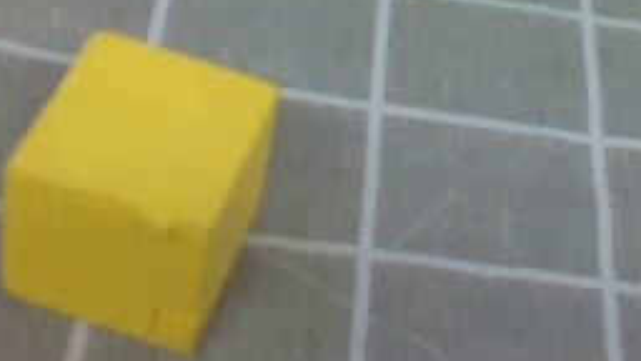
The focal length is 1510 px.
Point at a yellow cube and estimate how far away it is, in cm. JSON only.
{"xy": [133, 179], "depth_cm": 24.8}
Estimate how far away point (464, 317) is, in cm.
28.5
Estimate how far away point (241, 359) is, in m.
0.27
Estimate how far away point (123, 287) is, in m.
0.26
